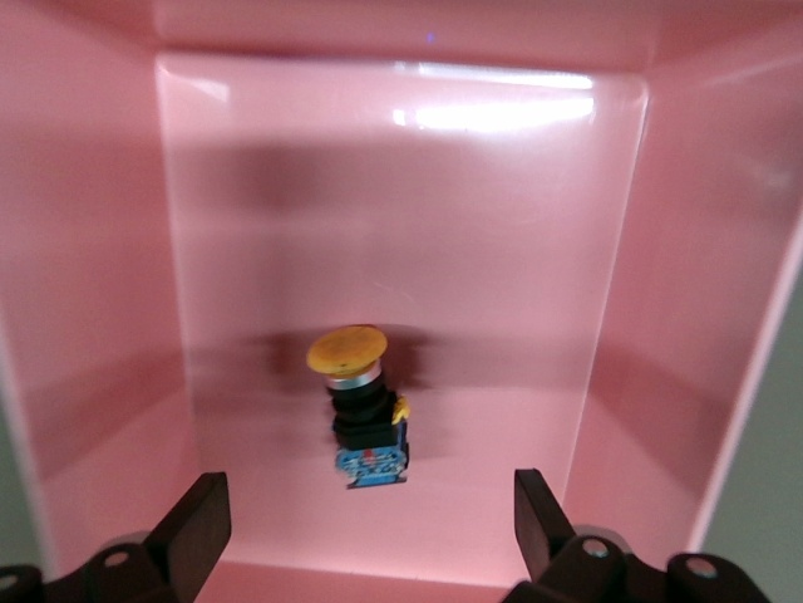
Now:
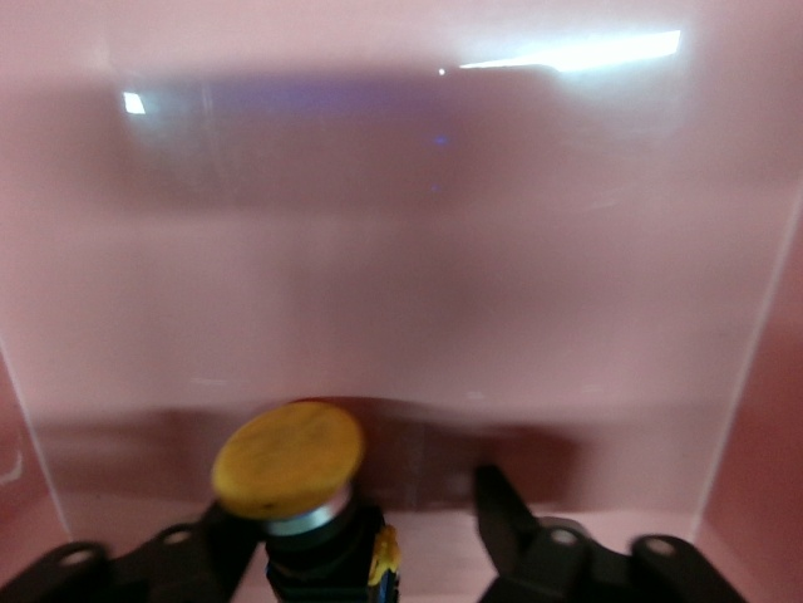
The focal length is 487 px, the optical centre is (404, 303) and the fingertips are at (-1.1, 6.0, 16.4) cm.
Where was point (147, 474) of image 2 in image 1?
[253, 376]
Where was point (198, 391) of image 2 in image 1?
[288, 323]
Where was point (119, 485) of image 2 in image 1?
[234, 385]
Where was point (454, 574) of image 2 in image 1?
[442, 441]
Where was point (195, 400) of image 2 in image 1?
[286, 329]
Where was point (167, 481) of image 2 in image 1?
[264, 381]
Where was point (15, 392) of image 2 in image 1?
[182, 327]
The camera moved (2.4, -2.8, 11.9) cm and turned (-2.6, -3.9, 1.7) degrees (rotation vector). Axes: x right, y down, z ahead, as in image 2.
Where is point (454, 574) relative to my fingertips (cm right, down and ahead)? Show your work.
Match in image 1: (442, 441)
Lens distortion: small
With the camera's turn undone = (442, 441) rotated by (2.6, 3.9, -1.7) degrees = (479, 417)
Parallax in y = 417 − 574 = -157 px
Pixels from centre = 417 − 303 = 114 px
Depth = (focal length × move down − pixels from centre × move ahead) / parallax = (487 × (-2.8) − 114 × 11.9) / (-157) = (-1363.6 − 1356.6) / (-157) = -2720.2 / (-157) = 17.3 cm
Right of the camera = (x − centre x) × depth / focal length = (454 − 404) × 17.3 / 487 = 1.8 cm
Down from the camera = (y − centre y) × depth / focal length = (574 − 303) × 17.3 / 487 = 9.6 cm
Offset = (right, down, depth) − fingertips = (1.8, 9.6, 17.3) − (-1.1, 6.0, 16.4) = (2.9, 3.6, 0.9) cm
Between the fingers? no
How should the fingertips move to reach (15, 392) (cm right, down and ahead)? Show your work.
Match in image 1: (182, 327)
Lens distortion: small
With the camera's turn undone = (182, 327) rotated by (2.6, 3.9, -1.7) degrees = (222, 310)
Parallax in x = 222 − 15 = 207 px
Pixels from centre = 222 − 404 = -182 px
Depth = (focal length × move right − pixels from centre × move ahead) / parallax = (487 × 2.4 − (-182) × 11.9) / 207 = (1168.8 − (-2165.8)) / 207 = 3334.6 / 207 = 16.1 cm
Right of the camera ≈ -13.0 cm
Down from the camera ≈ 3.0 cm
Offset = (right, down, depth) − fingertips = (-13.0, 3.0, 16.1) − (-1.1, 6.0, 16.4) = (-11.9, -3.0, -0.3) cm
Between the fingers? no
